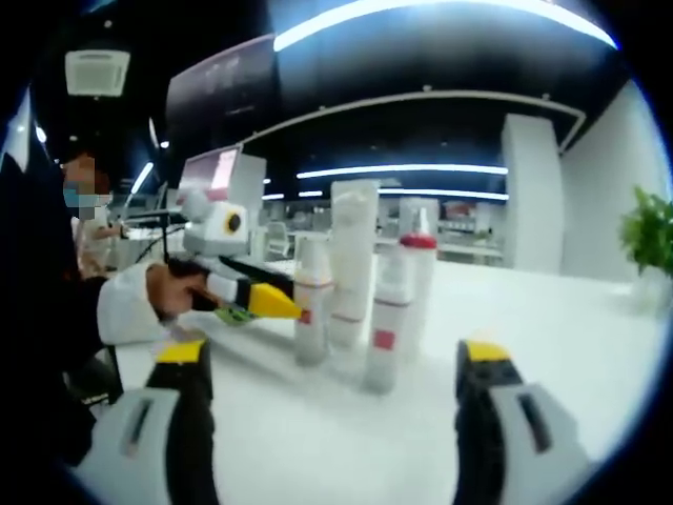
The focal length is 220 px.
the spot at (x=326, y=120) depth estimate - 11.3 feet
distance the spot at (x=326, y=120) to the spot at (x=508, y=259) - 12.0 feet
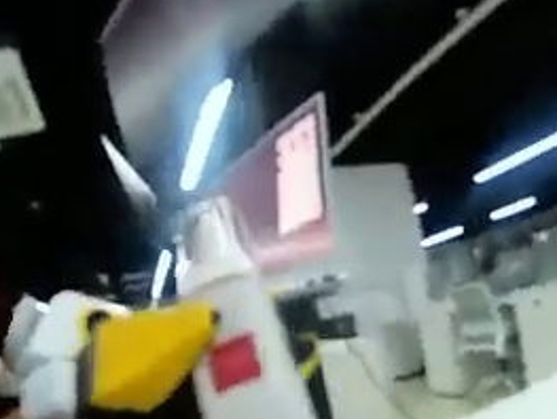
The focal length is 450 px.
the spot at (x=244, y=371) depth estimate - 0.4 feet
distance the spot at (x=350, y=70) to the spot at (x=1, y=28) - 8.8 feet
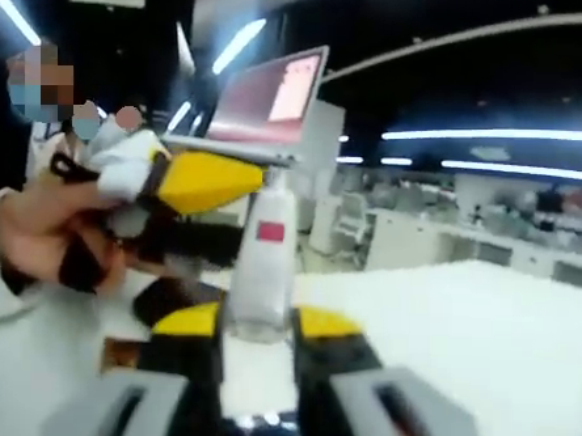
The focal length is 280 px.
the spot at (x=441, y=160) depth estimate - 14.5 feet
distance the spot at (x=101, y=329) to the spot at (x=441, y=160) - 17.3 feet
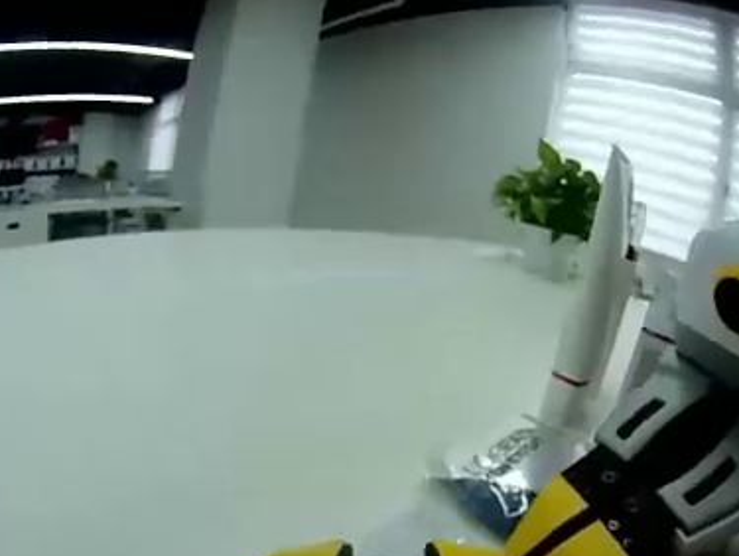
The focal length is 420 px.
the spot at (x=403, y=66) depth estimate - 10.5 feet
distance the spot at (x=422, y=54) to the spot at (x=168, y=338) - 11.1 feet
